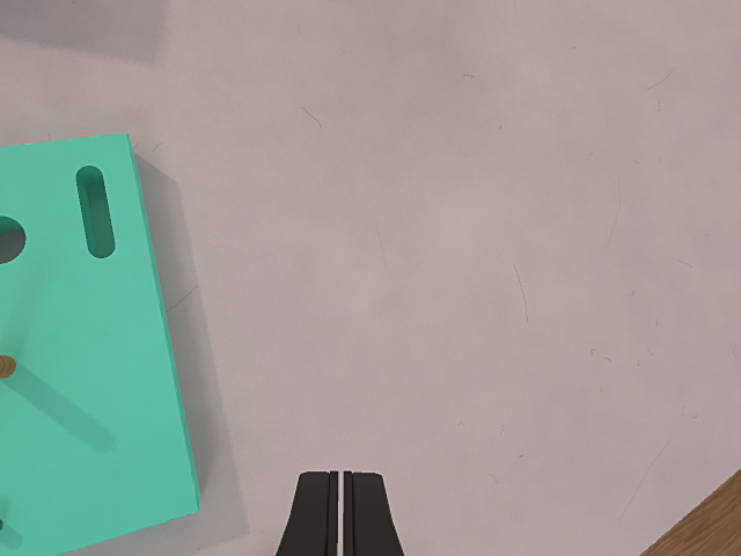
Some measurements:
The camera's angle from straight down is 21°.
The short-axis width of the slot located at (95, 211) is 0.010 metres.
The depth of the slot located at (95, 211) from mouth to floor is 0.017 metres.
